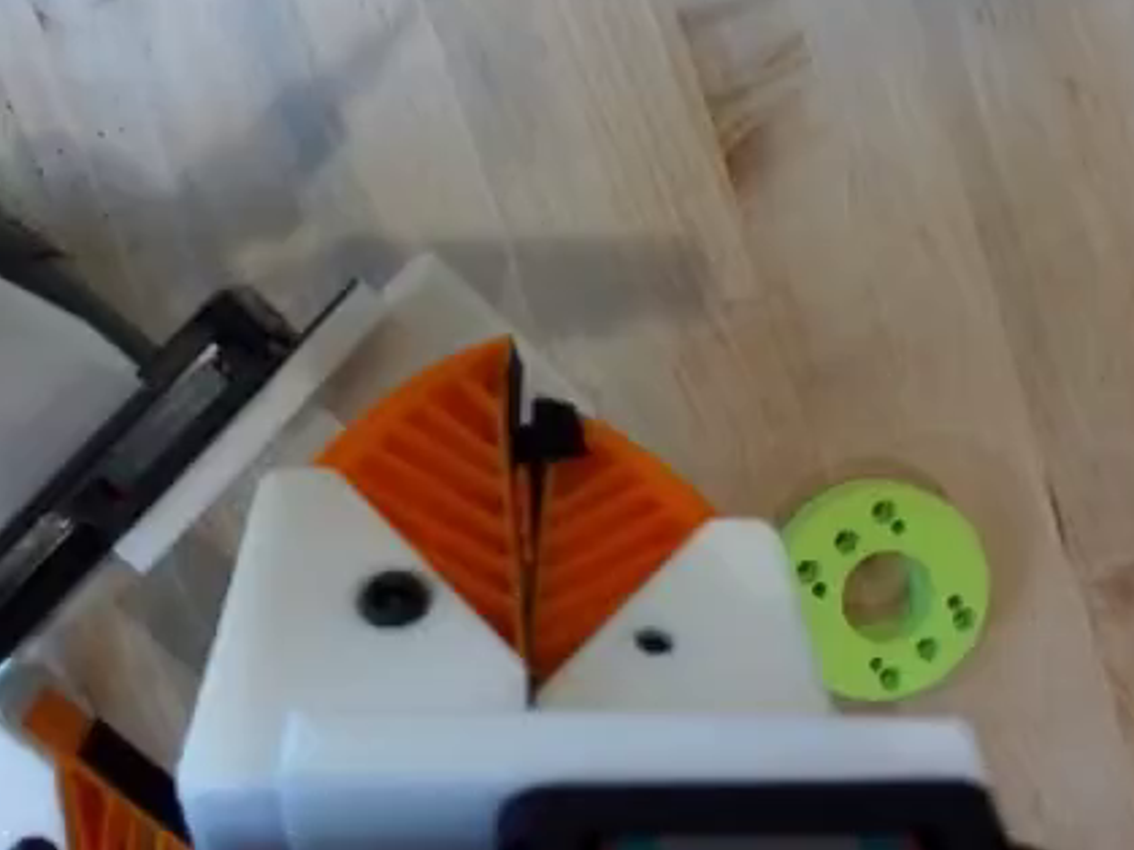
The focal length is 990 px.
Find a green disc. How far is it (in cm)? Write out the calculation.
Pixel: (872, 518)
Opposite edges: (860, 481), (925, 685)
Apparent size = √((925 - 860)² + (685 - 481)²) = 214 px
Real size ≈ 8.8 cm
Depth = focal length × real size / apparent size = 990 × 8.8 / 214 = 40.7 cm
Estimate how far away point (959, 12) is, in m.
0.394
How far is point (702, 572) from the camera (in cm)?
13.2
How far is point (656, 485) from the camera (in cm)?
15.2
